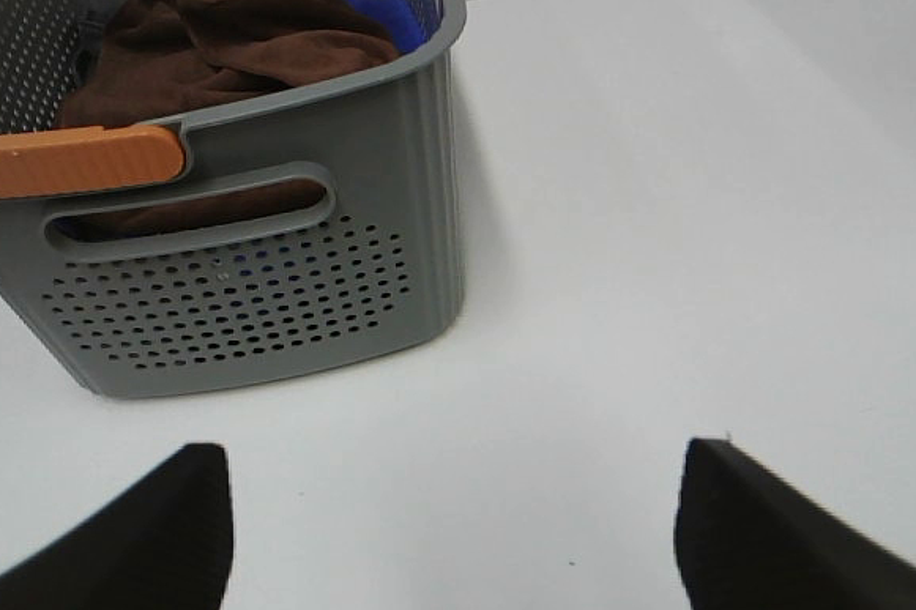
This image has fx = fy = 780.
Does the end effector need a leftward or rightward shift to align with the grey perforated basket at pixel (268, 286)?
Left.

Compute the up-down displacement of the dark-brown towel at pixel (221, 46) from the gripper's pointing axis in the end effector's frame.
0.042 meters up.

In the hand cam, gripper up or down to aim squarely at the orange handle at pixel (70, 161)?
Up.

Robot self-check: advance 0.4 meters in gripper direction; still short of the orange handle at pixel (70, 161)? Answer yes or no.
No.

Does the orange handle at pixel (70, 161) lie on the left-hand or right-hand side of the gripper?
Left.

